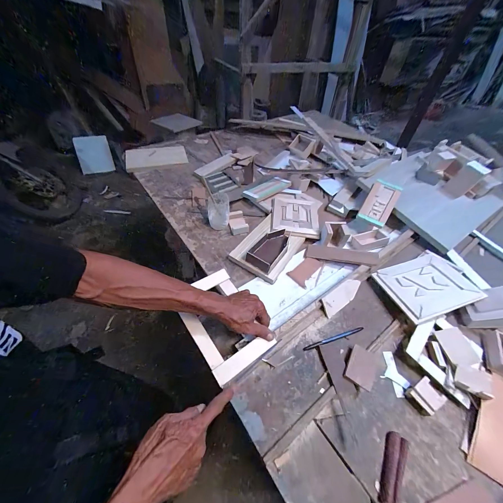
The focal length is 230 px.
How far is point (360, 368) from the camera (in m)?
0.45
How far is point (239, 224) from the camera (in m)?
0.71
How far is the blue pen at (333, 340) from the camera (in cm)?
50.3
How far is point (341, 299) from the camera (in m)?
0.55
